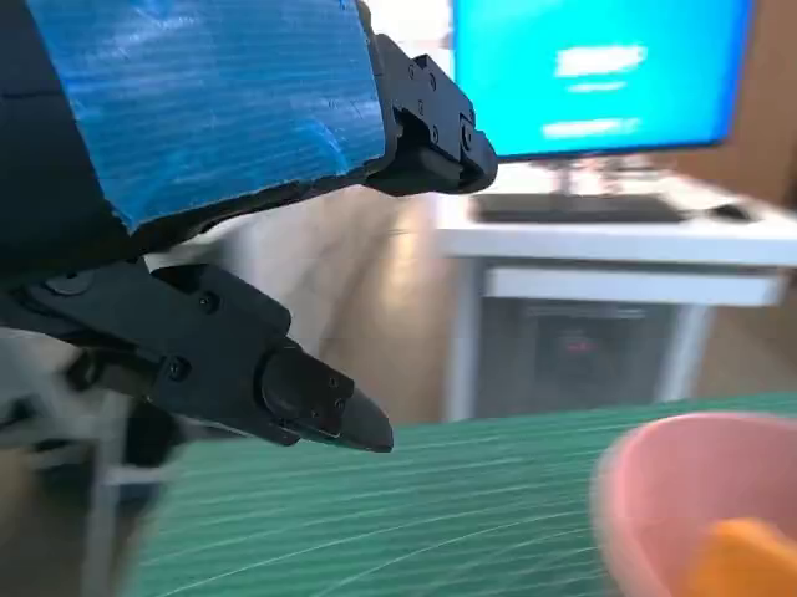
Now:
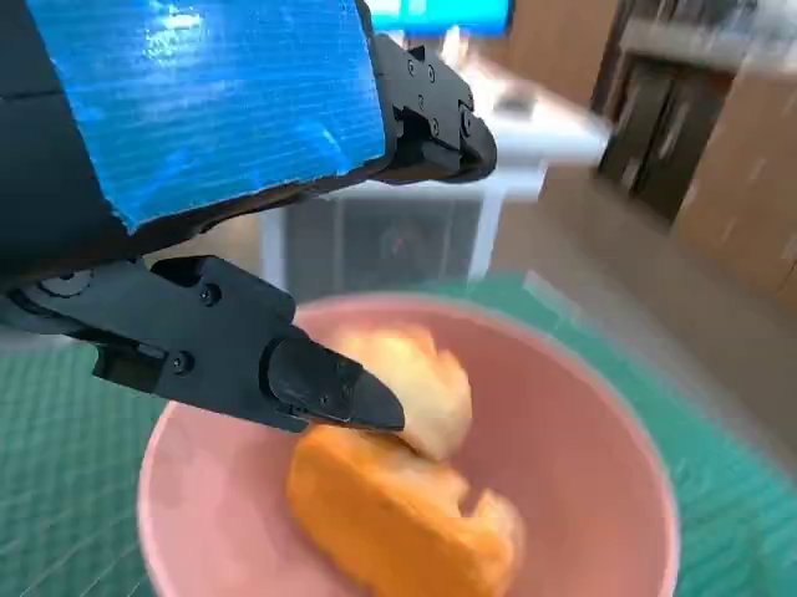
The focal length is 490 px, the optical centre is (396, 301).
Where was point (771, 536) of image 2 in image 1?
out of view
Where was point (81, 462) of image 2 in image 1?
[418, 532]
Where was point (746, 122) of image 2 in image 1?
out of view
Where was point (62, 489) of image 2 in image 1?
[411, 555]
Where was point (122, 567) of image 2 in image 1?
out of view
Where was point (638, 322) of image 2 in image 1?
out of view
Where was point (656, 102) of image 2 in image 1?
out of view
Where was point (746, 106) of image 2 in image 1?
out of view
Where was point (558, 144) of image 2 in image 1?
[783, 248]
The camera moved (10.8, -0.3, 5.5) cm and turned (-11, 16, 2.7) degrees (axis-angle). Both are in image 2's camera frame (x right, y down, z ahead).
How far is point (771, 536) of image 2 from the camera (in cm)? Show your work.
In image 1: out of view, so can't triangulate
Estimated depth ≈ 27.9 cm
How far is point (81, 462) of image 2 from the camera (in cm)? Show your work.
In image 1: (418, 532)
Lens distortion: small
Corrected for the turn = (418, 532) rotated by (11, -16, -2.7) degrees = (290, 431)
Disparity in x = 290 - 81 = 209 px
Pixels from centre = 290 - 396 = -106 px
Depth = (focal length × move right - pixels from centre × move ahead) / disparity = (490 × 10.8 - (-106) × 5.5) / 209 = (5292 - (-583)) / 209 = 5875 / 209 = 28.1 cm
